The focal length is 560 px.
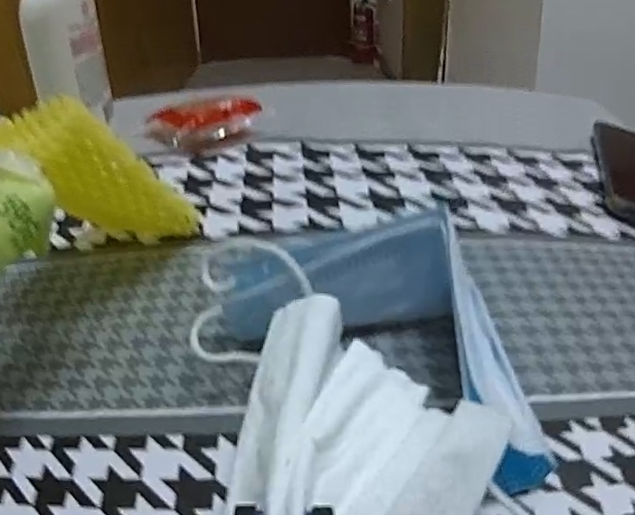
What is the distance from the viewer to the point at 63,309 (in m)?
0.233

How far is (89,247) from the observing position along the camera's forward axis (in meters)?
0.277

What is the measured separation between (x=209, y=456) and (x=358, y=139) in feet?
0.884

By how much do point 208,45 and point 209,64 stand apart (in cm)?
14.1

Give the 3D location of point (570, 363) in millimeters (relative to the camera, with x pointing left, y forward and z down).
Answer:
(-100, 200, 38)

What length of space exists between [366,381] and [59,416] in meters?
0.113

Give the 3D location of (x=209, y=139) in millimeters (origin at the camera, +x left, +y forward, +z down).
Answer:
(75, 384, -86)

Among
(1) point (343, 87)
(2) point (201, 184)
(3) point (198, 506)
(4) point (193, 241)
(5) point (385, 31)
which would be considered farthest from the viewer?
(5) point (385, 31)

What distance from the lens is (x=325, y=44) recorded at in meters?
3.699

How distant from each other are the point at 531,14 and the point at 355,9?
2525mm

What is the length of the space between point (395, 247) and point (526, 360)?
0.222ft

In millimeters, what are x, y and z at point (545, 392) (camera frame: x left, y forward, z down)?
(-84, 187, 46)

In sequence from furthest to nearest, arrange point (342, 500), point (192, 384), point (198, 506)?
point (192, 384), point (198, 506), point (342, 500)

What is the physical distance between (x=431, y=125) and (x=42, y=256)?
11.35 inches

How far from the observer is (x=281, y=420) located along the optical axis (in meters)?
0.135

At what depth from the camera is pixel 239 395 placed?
188 mm

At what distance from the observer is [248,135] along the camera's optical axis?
391 mm

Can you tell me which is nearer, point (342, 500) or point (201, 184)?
point (342, 500)

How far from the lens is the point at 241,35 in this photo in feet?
11.933

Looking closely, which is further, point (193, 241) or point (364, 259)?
point (193, 241)

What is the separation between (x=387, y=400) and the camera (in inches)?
5.91

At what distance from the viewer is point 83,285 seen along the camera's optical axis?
247 mm

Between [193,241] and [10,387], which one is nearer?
[10,387]
